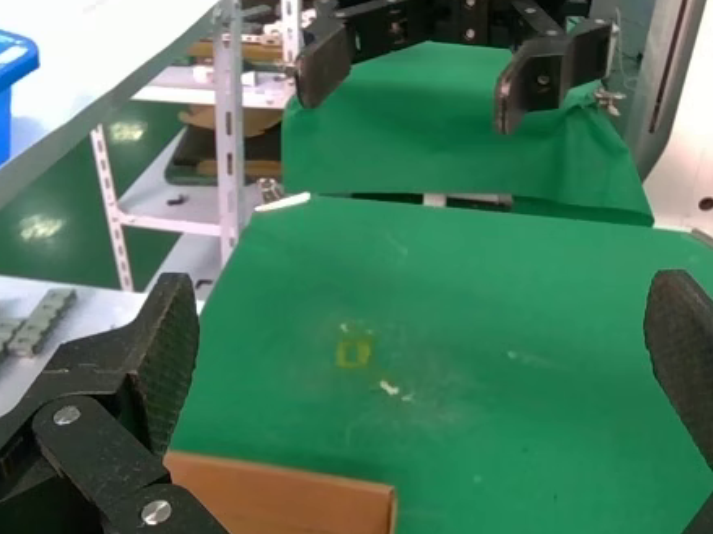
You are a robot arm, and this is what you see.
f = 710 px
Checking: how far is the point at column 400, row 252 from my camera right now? It's about 34.6 inches away.
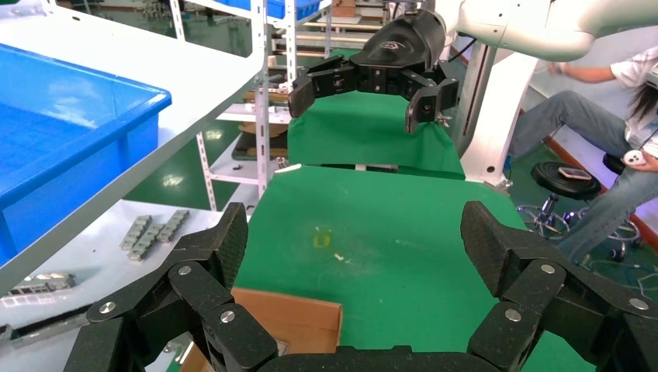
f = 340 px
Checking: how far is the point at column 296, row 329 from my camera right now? It's about 19.9 inches away.
